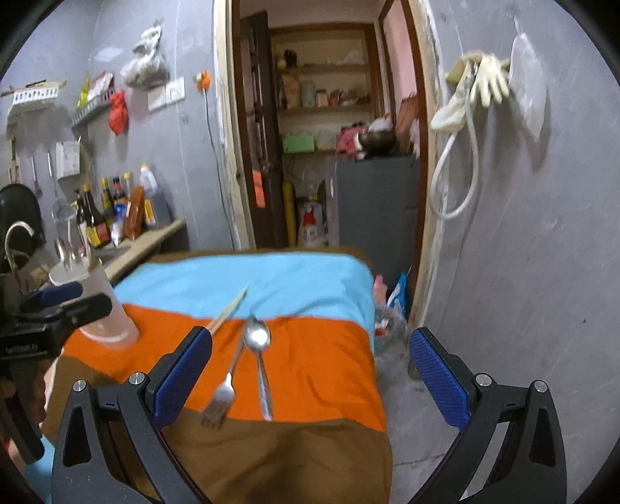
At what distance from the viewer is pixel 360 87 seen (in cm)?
163.1

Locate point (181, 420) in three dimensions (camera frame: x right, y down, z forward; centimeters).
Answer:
(-12.7, 16.3, 17.5)

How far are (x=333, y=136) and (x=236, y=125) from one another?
132.7 cm

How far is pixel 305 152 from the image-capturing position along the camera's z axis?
5.971 ft

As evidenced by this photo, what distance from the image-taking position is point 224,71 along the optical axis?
589 mm

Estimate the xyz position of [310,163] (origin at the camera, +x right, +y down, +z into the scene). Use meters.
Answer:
(0.020, -0.808, 1.906)

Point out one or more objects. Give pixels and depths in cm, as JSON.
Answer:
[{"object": "spoon", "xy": [260, 357], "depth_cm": 26.7}, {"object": "chopsticks", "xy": [229, 310], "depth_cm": 34.1}, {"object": "fork", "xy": [223, 392], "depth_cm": 21.7}, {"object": "holder", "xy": [117, 324], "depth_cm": 25.8}]

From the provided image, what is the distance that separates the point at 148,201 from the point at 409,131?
1.286 meters

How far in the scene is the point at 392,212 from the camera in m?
1.150

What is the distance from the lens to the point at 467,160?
0.633m

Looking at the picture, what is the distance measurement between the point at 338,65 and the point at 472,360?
2171mm

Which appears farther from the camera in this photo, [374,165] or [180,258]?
[374,165]

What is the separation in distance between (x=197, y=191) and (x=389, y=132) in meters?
0.996

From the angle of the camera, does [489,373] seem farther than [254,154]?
No

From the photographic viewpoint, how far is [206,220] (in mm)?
840

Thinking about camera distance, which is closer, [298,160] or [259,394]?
[259,394]

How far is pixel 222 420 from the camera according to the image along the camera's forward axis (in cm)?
18.4

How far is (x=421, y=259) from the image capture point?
90.2cm
